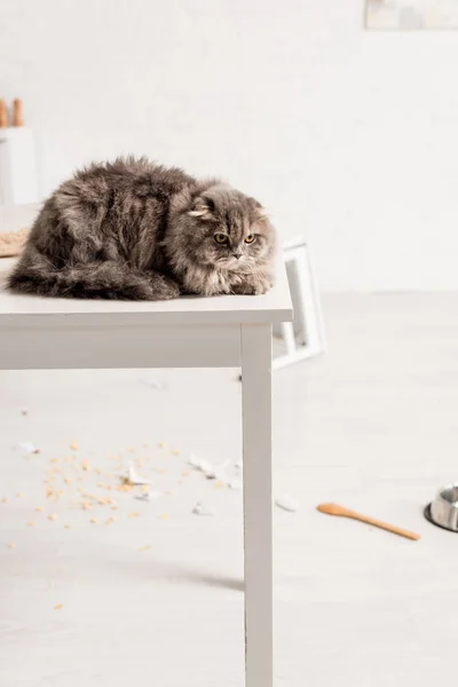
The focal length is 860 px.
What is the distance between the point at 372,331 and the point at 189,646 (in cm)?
207

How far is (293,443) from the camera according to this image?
250 cm

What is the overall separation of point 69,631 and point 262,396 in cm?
70

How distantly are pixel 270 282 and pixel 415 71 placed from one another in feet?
9.24

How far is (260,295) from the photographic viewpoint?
1.37m

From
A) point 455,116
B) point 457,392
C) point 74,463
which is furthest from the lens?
point 455,116

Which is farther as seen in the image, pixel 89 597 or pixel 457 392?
pixel 457 392

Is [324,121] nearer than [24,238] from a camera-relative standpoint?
No

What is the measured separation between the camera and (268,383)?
1.35m

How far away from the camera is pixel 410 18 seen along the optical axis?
3795 mm

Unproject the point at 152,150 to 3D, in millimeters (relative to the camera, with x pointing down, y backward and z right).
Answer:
(-902, -4008, -356)

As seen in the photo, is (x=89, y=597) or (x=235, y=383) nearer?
(x=89, y=597)

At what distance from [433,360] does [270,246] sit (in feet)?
6.05

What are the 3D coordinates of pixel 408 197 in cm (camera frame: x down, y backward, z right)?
(-69, -404, 84)

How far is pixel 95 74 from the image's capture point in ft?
12.8

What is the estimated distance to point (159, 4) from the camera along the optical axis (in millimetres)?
3801

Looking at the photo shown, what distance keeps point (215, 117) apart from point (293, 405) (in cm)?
174

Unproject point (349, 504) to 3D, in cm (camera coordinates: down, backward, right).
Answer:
(41, -216, 30)

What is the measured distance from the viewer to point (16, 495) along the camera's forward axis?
7.28 ft

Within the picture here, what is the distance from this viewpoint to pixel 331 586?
1829mm

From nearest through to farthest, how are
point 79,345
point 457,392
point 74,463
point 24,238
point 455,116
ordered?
point 79,345 → point 24,238 → point 74,463 → point 457,392 → point 455,116

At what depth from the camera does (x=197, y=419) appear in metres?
2.66

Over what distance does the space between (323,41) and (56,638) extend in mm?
3003
